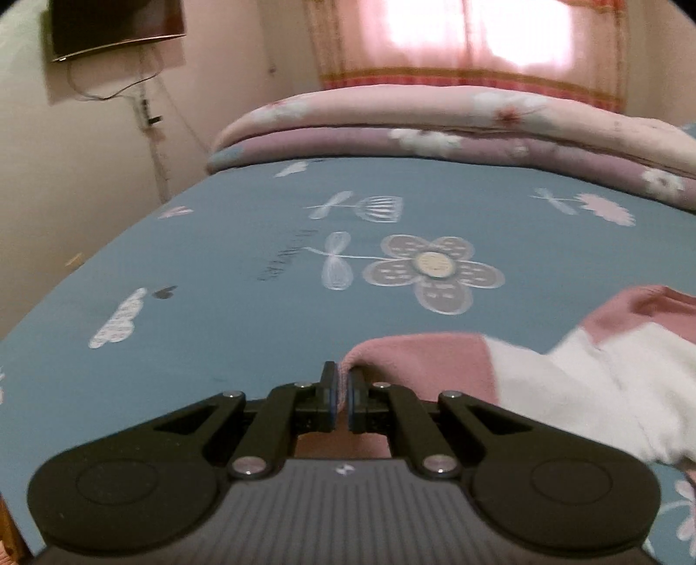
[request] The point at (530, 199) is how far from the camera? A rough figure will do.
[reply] Around 56 centimetres.
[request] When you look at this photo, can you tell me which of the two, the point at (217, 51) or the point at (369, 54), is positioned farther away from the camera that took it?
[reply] The point at (369, 54) is deeper.
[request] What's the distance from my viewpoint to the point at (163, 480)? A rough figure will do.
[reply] 5 centimetres, roughly.
